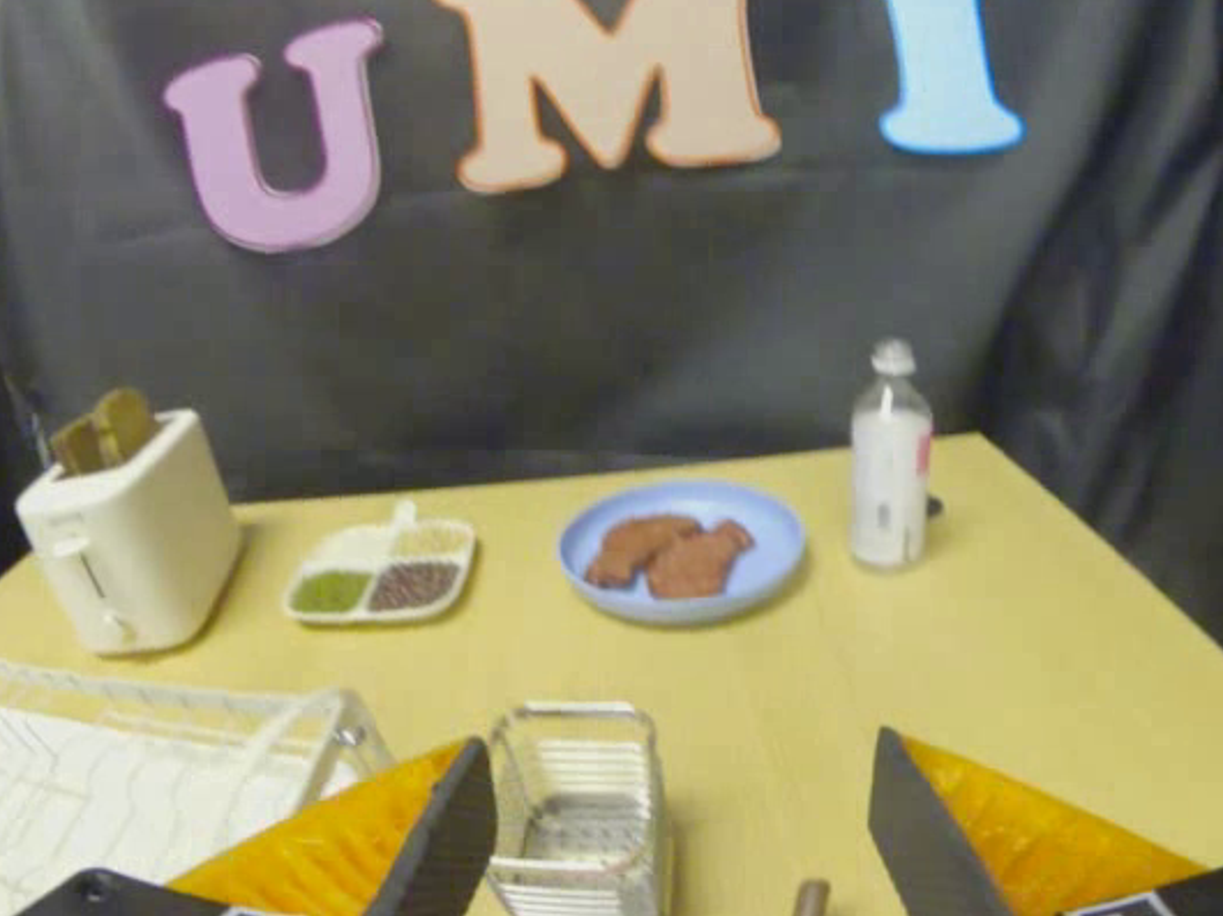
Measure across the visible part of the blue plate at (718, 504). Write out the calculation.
Physical size ≈ 20.6 cm
Opposite edges: (559, 552), (804, 552)
Apparent size = 804 - 559 = 245 px
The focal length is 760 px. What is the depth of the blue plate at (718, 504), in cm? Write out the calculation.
Distance = focal length * physical size / apparent size = 760 * 20.6 / 245 = 63.9 cm
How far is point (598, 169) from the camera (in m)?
0.764
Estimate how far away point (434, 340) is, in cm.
84.3
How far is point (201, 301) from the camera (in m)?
0.794
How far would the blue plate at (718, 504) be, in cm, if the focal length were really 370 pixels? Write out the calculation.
Distance = focal length * physical size / apparent size = 370 * 20.6 / 245 = 31.1 cm
